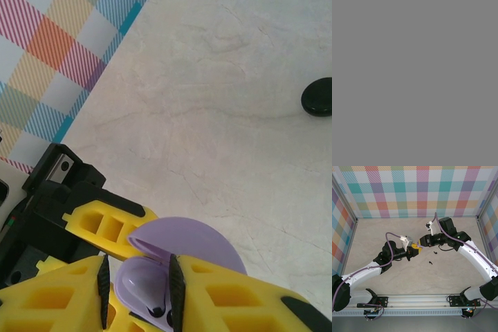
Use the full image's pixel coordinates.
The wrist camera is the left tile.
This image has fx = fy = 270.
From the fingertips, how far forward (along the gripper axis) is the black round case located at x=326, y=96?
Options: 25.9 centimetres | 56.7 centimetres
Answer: 25.9 centimetres
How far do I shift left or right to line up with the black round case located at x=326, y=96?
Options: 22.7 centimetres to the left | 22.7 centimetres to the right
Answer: 22.7 centimetres to the right
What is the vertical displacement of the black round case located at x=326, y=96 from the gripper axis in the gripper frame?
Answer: 0.6 centimetres up
